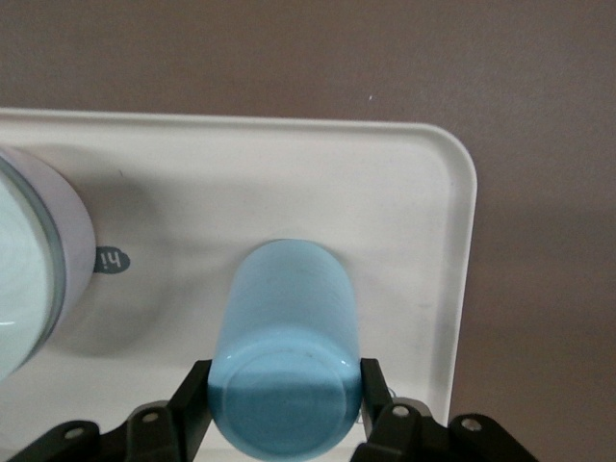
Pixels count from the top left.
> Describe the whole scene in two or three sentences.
A light-coloured tray with rounded corners rests on a plain brown surface. A light blue, cup-like cylinder stands between two black gripper fingers at the bottom, and a pale round container is partly visible at the left edge. A small dark oval label marked 14 is on the tray beside that container.
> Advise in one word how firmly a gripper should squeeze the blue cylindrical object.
Gently
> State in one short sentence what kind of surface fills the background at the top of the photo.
It is a plain brown surface.
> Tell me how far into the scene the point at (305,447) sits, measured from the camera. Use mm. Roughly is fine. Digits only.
134
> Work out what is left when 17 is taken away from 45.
28
